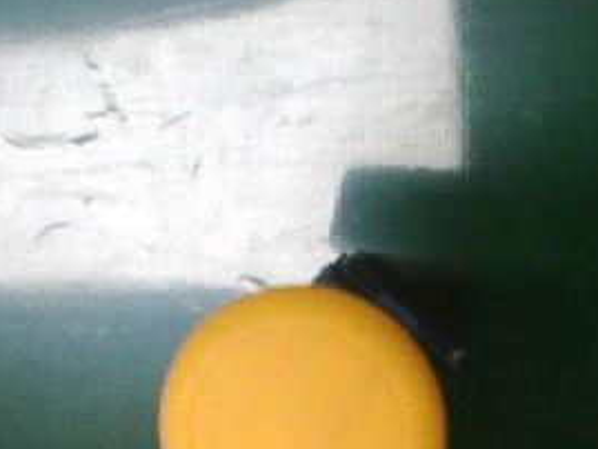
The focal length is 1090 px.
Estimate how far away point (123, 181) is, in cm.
21.7
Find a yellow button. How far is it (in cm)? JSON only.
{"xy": [303, 403], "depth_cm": 14.0}
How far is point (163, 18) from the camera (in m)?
0.212
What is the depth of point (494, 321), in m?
0.210
